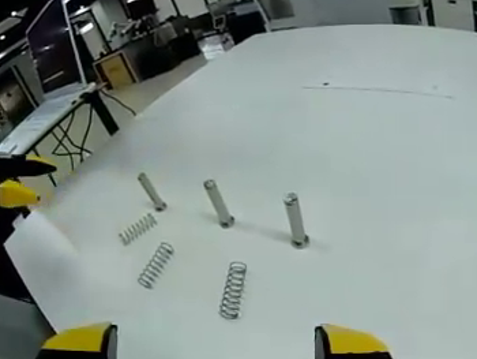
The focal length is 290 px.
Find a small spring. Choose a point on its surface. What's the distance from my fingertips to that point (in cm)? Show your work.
Where the fingertips would meet: at (218, 336), depth ≈ 12.5 cm
Small spring: at (149, 276), depth ≈ 30.1 cm
Forward = object depth - fingertip depth = 30.1 - 12.5 = 17.6 cm
Right of the fingertips ≈ -7.0 cm
Down from the fingertips ≈ 1.6 cm
Straight-line distance = √(forward² + right² + down²) = √(17.6² + (-7.0)² + 1.6²) = 19.0 cm
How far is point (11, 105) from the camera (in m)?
4.291
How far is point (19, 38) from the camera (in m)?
4.078
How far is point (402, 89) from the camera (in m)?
0.395
